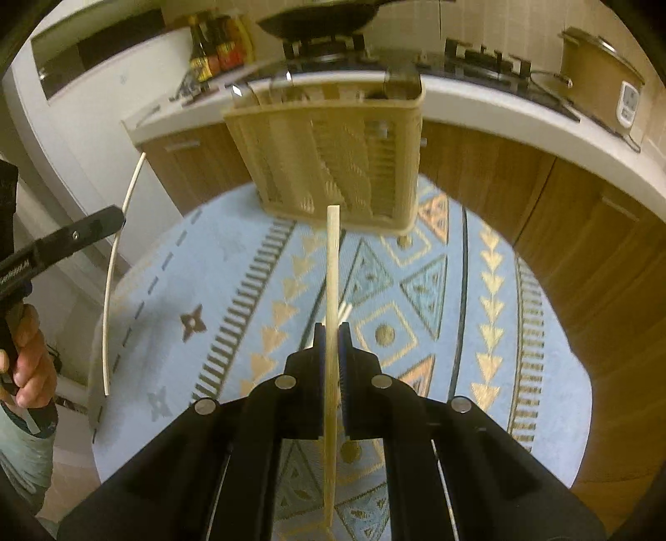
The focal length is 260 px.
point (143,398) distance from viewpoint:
8 inches
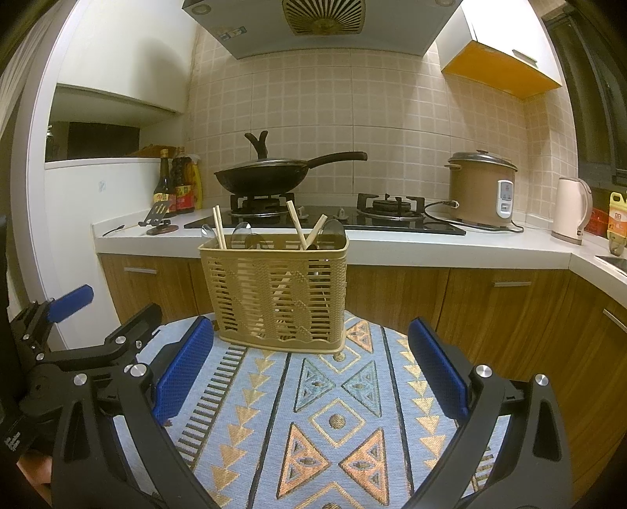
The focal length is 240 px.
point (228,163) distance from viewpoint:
40 inches
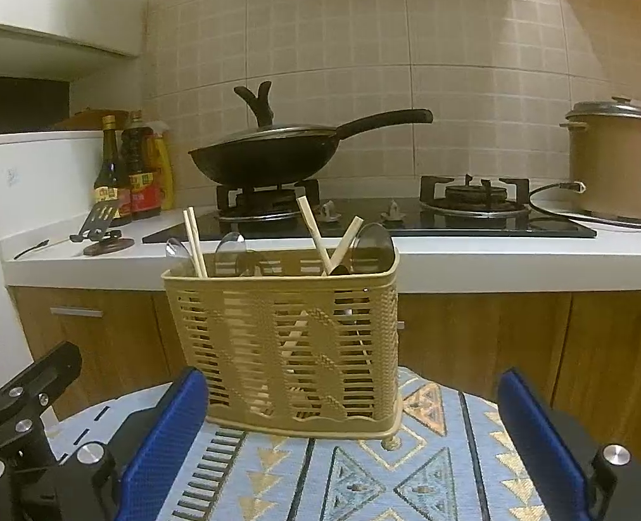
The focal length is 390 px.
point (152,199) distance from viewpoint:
38 inches
